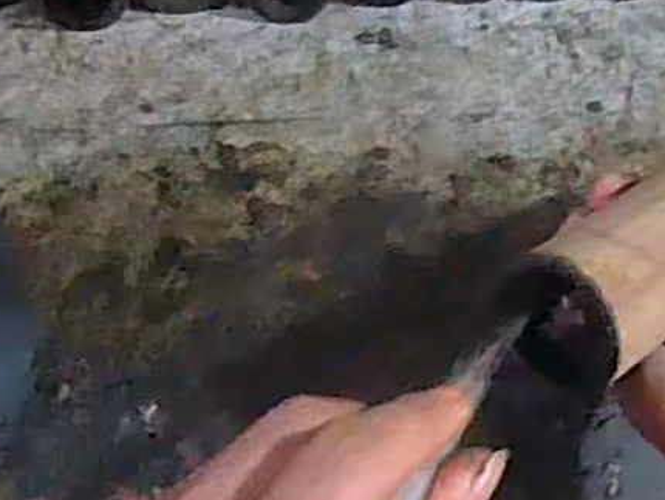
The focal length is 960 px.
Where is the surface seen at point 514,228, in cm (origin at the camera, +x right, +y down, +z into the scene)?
(9.8, -1.2, 51.0)

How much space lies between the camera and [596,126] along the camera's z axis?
55.1cm

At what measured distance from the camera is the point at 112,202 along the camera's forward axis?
520 millimetres

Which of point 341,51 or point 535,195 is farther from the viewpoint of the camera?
point 341,51

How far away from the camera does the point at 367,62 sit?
1.890ft

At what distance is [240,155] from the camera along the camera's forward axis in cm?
53.6

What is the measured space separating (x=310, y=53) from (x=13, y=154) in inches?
7.09

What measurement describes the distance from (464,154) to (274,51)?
0.14 metres

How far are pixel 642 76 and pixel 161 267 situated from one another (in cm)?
30.6

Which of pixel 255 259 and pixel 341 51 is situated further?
pixel 341 51

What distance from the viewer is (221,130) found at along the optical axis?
0.55 metres

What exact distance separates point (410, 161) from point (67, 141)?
19.2 cm

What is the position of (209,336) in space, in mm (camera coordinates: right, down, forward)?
(-59, 42, 473)

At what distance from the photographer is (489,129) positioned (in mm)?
547

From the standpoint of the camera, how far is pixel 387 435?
0.764ft

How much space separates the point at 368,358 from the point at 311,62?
199 mm

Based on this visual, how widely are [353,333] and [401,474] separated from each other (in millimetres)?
246

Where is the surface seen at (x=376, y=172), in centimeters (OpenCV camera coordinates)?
(2.5, -4.3, 53.2)

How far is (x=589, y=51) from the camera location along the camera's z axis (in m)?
0.58

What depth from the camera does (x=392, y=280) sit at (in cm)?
49.4
